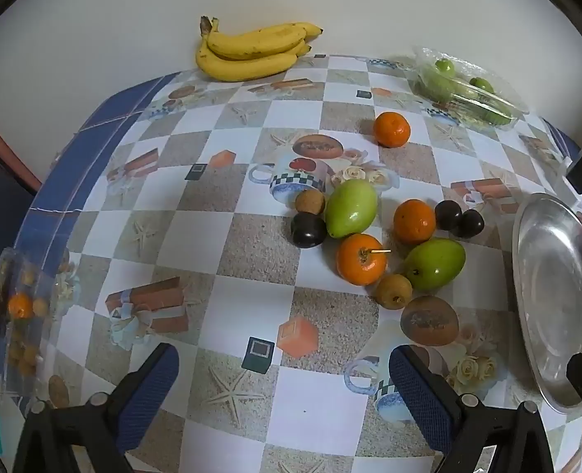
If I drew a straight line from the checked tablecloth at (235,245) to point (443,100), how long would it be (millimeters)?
About 360 mm
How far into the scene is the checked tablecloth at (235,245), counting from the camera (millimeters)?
About 217 mm
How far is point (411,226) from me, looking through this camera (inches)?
About 7.1 in
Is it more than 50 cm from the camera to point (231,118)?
Nope
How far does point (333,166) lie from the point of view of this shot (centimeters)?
About 24.8 cm
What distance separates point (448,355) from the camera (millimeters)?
About 154 mm
